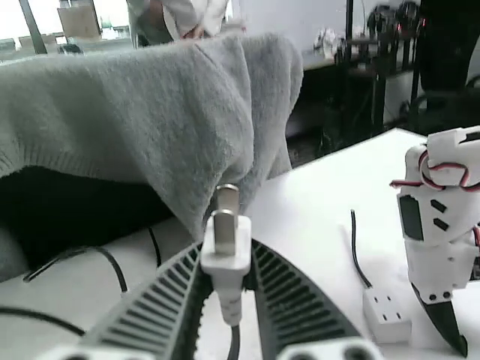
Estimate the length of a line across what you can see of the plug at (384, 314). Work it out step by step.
Physical span: about 3.1 cm
Endpoints: (366, 321), (402, 309)
Apparent span = sqrt((402 - 366)^2 + (321 - 309)^2) = 38 px
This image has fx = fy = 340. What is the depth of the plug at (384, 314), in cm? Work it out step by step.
Depth = focal length * physical span / apparent span = 340 * 3.1 / 38 = 27.7 cm
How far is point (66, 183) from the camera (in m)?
0.448
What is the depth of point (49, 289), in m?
0.375
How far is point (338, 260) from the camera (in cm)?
35.8
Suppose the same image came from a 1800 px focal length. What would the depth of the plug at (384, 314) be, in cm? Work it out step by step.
Depth = focal length * physical span / apparent span = 1800 * 3.1 / 38 = 146.8 cm
